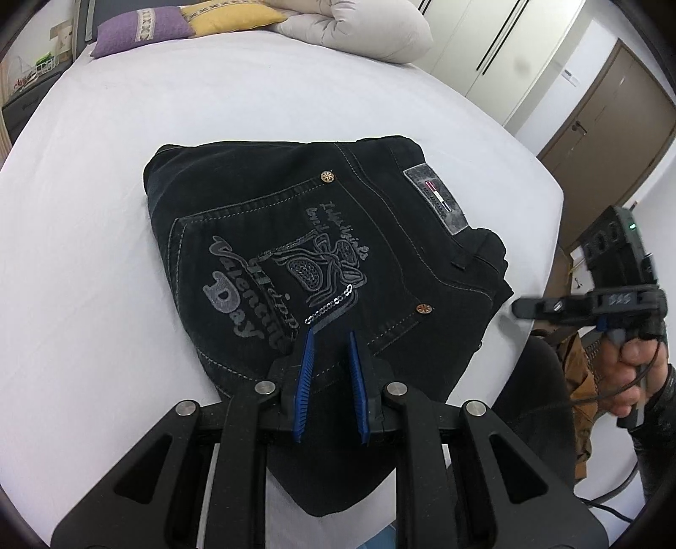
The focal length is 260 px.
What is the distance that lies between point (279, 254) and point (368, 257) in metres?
0.057

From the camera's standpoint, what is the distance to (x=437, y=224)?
8.26 inches

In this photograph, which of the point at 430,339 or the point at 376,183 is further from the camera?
the point at 376,183

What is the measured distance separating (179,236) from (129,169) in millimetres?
142

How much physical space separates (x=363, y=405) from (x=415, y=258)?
0.131 m

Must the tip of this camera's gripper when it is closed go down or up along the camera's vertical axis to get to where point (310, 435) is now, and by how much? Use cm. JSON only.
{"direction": "down", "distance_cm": 3.7}

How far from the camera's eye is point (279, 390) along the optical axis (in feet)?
0.253

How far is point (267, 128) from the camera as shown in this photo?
10.29 inches

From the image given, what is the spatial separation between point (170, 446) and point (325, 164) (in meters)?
0.209

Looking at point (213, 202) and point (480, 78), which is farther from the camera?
point (480, 78)

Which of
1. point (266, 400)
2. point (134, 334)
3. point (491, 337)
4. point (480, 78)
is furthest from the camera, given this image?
point (480, 78)

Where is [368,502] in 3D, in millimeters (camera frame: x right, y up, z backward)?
(20, -130, -110)

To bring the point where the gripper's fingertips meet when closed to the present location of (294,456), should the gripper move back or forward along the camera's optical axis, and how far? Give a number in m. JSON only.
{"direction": "back", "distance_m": 0.032}

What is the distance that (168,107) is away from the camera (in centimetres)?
24.0

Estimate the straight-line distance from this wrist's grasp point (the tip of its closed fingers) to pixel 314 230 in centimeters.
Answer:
7.6

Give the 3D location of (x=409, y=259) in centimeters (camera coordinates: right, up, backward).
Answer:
(5.3, 1.5, -18.1)

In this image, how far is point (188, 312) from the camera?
0.115 metres

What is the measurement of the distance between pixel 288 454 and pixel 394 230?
0.531ft

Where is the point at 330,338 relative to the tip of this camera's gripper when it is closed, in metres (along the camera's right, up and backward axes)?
(-0.002, 0.005, -0.002)

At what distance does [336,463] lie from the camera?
0.099 meters

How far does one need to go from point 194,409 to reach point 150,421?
7.5 cm

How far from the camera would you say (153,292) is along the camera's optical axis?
135mm

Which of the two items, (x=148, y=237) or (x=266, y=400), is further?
(x=148, y=237)

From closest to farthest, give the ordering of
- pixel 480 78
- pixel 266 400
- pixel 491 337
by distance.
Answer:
pixel 266 400 < pixel 491 337 < pixel 480 78

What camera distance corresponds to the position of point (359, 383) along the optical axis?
8.5 centimetres

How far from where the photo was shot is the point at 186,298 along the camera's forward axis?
117mm

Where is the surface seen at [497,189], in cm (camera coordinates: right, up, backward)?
(31.0, 17.3, -40.8)
